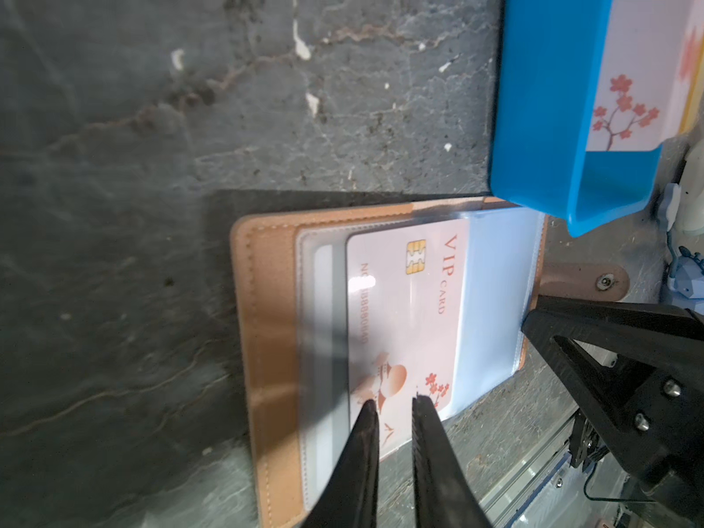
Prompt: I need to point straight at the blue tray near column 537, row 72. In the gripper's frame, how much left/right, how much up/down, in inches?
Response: Right: 2.0 inches and up: 3.7 inches

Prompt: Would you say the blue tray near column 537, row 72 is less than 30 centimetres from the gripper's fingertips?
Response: Yes

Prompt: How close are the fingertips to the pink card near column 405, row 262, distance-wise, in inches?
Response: 1.9 inches

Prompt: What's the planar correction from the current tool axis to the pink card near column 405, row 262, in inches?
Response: Right: 0.1 inches and up: 1.5 inches

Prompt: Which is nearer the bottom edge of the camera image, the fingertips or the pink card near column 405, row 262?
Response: The fingertips

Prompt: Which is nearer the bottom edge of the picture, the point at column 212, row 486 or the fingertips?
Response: The point at column 212, row 486

